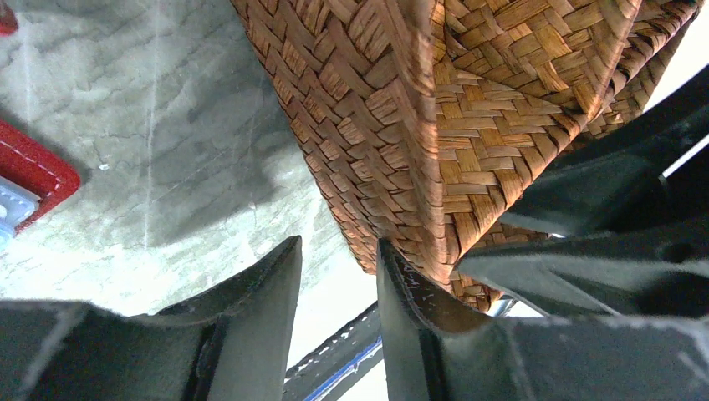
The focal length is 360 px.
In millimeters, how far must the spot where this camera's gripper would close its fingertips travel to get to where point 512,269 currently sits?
79

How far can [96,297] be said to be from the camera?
130 mm

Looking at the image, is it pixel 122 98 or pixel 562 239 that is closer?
pixel 122 98

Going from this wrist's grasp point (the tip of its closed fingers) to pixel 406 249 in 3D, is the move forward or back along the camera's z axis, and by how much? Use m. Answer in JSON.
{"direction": "back", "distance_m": 0.021}

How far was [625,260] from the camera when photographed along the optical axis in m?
0.13

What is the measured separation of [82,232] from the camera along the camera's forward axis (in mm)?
114

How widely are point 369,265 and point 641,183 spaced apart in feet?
0.44

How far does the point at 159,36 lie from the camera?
100 millimetres

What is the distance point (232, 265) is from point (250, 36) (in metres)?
0.10

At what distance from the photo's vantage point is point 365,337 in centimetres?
33.2

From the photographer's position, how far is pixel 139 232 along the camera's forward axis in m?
0.13

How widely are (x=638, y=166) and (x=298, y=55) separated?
15.7 centimetres

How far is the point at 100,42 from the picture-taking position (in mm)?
92

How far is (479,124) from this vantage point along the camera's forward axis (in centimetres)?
14.4

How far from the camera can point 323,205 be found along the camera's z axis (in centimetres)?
18.9

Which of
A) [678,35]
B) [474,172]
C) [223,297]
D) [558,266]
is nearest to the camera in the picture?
[223,297]

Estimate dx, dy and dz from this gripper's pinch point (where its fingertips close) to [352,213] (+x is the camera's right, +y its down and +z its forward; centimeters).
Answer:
(0.6, -1.3, 0.0)

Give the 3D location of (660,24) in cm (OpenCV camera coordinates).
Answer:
(14.3, -8.3, 16.6)

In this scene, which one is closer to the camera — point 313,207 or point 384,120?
point 384,120

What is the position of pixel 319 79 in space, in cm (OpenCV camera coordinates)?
(-1.0, -3.5, 10.4)

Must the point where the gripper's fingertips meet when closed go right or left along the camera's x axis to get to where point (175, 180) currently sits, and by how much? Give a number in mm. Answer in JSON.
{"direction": "left", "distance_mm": 57}

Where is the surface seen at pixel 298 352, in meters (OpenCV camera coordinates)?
(-0.040, 0.108, 0.260)

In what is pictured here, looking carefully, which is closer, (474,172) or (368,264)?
(474,172)

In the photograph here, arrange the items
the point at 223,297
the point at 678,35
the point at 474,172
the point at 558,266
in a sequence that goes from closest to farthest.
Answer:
the point at 223,297 < the point at 474,172 < the point at 558,266 < the point at 678,35

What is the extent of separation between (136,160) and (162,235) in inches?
1.30

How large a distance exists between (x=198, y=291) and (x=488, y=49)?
6.64 inches

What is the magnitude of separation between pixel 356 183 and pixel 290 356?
0.591 feet
